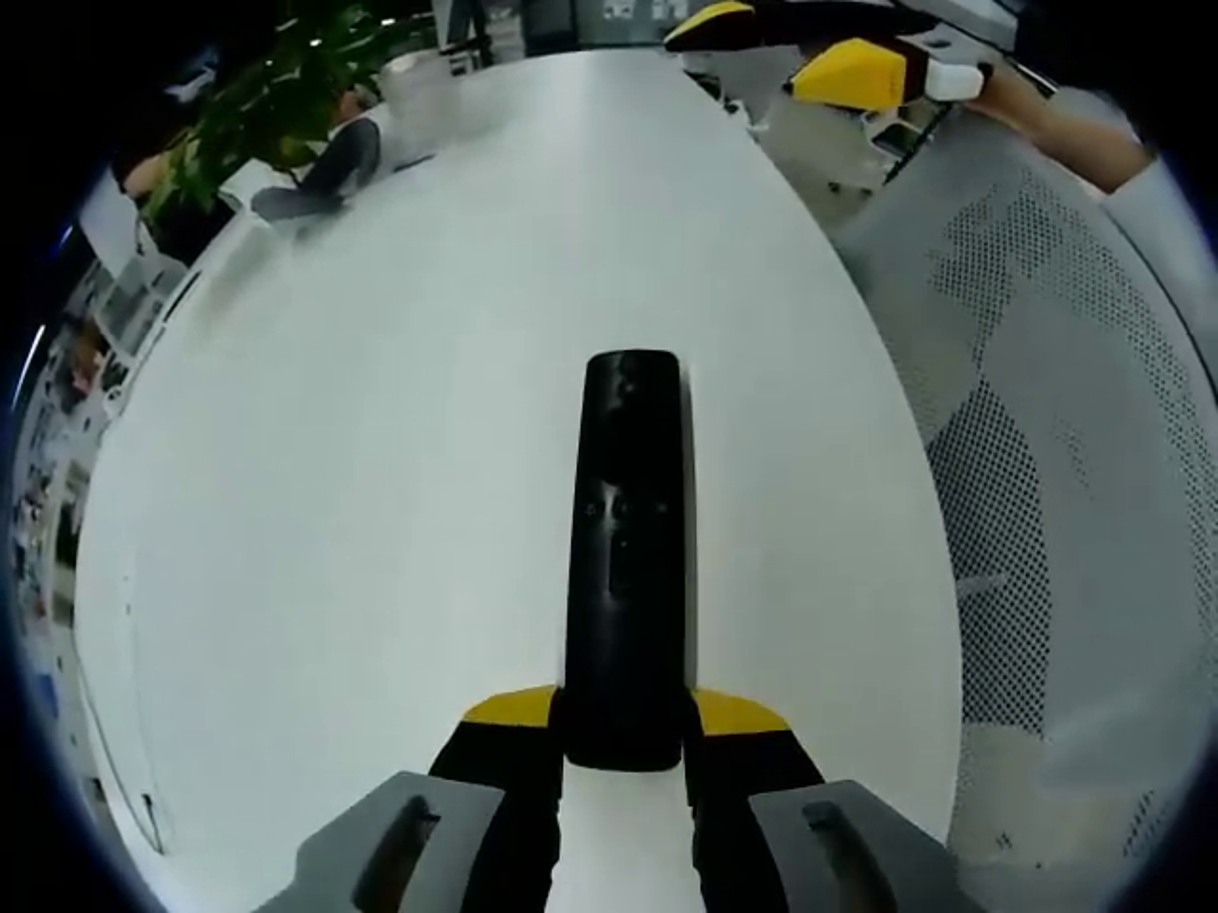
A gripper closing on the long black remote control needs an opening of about thirty-five millimetres.
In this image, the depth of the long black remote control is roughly one hundred six millimetres.
